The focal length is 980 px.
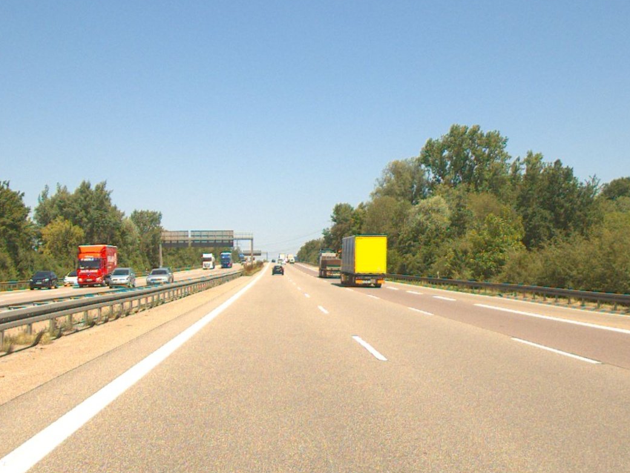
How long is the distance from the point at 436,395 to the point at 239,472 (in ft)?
17.3

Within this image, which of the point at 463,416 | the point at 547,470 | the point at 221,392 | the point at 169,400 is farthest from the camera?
the point at 221,392

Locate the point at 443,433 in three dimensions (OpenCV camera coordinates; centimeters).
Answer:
(122, 177, 918)

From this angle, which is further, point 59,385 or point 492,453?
point 59,385

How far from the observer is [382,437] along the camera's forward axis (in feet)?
29.6

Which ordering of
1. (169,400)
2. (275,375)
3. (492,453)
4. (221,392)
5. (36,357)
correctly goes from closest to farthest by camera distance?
1. (492,453)
2. (169,400)
3. (221,392)
4. (275,375)
5. (36,357)

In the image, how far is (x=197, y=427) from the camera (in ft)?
30.6

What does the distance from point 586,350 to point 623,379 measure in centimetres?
511

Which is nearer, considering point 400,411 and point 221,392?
point 400,411

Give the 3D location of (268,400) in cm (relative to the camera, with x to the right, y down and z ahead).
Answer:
(-55, 183, 1135)

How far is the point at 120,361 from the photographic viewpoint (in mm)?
15831

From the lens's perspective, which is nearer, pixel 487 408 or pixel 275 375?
pixel 487 408

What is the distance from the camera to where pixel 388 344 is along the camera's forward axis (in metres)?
20.1

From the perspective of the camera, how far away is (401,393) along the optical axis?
482 inches

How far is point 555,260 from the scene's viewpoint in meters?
58.8

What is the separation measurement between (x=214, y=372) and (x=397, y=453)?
21.4 ft

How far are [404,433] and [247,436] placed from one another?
4.85 ft

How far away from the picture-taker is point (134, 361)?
1581 centimetres

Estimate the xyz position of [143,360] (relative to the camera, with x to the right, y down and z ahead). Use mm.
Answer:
(-2802, 1932, 15885)

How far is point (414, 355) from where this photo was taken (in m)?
17.6

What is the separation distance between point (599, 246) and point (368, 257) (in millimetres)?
29213

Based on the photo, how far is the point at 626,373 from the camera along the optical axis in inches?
591

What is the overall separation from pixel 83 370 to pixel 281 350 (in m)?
4.94
